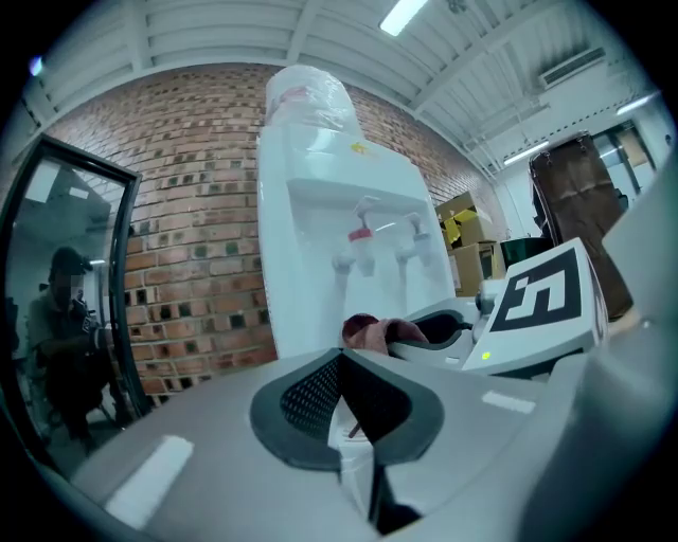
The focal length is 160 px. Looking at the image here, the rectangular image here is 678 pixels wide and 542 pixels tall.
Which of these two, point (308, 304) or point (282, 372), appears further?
point (308, 304)

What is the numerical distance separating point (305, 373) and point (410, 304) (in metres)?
0.21

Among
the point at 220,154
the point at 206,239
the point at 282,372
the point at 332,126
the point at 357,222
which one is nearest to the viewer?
the point at 282,372

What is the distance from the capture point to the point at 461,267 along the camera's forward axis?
599 mm

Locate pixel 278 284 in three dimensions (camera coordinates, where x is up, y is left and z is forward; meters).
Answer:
(-0.013, 0.050, 0.131)

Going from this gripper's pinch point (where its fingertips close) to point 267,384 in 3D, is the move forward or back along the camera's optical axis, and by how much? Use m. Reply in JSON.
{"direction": "back", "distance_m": 0.050}

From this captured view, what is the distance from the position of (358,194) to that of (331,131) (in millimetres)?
105

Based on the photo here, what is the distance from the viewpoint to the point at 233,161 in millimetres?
509

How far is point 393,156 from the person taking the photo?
23.7 cm

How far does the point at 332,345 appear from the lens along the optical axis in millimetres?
169

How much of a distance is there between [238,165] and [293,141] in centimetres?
56.1

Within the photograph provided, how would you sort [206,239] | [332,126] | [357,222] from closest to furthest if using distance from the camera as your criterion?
[357,222] < [332,126] < [206,239]

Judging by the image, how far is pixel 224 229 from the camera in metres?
0.47

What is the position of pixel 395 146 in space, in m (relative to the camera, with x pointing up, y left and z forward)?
(0.940, -0.448, 1.007)

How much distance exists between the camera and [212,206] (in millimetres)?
460

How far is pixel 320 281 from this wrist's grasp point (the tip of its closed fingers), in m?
0.08

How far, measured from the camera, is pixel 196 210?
434 mm

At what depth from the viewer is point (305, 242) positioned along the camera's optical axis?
177 mm

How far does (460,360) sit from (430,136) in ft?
8.03

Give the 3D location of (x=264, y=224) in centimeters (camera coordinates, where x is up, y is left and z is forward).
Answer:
(4.0, 6.5, 13.4)

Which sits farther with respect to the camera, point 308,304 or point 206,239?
point 206,239

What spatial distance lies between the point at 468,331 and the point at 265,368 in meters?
0.15

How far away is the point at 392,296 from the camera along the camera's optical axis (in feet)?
0.72

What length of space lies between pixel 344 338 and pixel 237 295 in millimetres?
431

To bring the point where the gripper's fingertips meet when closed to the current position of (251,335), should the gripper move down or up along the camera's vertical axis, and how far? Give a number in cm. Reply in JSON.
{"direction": "down", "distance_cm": 15.7}

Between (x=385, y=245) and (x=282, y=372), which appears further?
(x=385, y=245)

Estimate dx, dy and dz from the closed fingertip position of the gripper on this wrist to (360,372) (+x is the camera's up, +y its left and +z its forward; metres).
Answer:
(-0.005, -0.005, -0.029)
